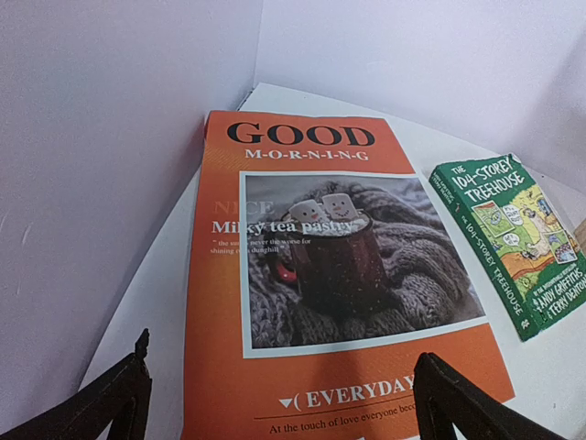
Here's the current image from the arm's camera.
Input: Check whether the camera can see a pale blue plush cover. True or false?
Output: false
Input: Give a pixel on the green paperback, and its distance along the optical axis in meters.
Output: (508, 238), 0.239 m
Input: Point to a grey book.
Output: The camera can't see the grey book from here.
